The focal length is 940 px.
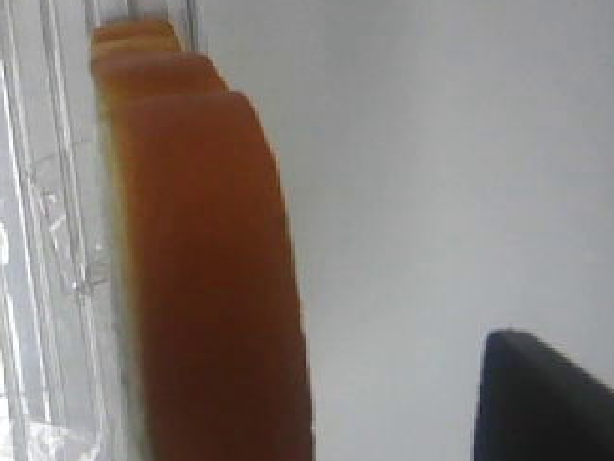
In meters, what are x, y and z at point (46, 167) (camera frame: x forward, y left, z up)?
(0.241, 0.068, 0.016)

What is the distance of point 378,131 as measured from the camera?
0.248 meters

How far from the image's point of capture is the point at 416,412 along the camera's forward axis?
0.885 feet

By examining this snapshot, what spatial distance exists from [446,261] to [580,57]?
0.063 metres

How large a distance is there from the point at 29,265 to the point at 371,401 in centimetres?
10.1

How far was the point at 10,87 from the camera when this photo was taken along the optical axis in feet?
0.771

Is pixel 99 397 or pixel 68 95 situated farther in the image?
pixel 99 397

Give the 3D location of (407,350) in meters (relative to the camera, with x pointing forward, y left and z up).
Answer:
(0.265, -0.027, -0.032)

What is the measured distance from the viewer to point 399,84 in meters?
0.246

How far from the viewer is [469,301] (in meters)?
0.263

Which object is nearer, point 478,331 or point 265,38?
point 265,38

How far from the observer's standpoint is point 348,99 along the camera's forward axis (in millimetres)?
245

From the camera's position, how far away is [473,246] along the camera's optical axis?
25.9 cm

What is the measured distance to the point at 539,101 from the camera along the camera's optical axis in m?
0.250

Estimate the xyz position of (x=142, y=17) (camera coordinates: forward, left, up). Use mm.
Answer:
(234, 42, 54)

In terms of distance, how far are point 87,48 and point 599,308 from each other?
0.153m

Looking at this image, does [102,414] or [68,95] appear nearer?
[68,95]

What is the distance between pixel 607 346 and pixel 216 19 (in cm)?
13.7

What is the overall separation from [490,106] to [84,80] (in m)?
0.105

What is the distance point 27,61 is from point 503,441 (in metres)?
0.165

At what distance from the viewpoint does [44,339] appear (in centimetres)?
25.3
